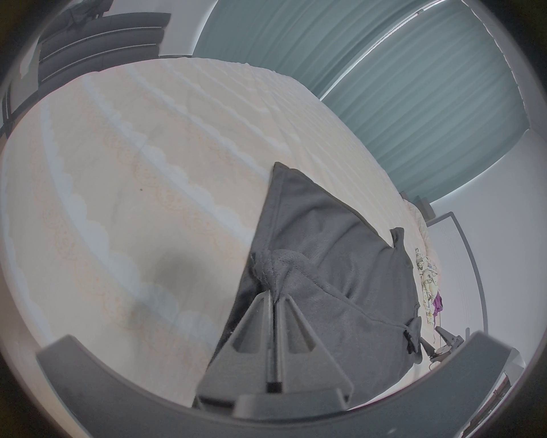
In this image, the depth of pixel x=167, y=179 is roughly 10 centimetres.
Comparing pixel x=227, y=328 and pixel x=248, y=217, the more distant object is pixel x=248, y=217.
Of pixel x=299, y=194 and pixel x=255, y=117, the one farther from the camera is pixel x=255, y=117.
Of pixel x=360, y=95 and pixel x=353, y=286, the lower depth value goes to pixel x=353, y=286.
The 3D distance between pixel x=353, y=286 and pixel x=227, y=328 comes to 16 centimetres.
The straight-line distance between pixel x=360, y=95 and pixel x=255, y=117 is 141 centimetres.
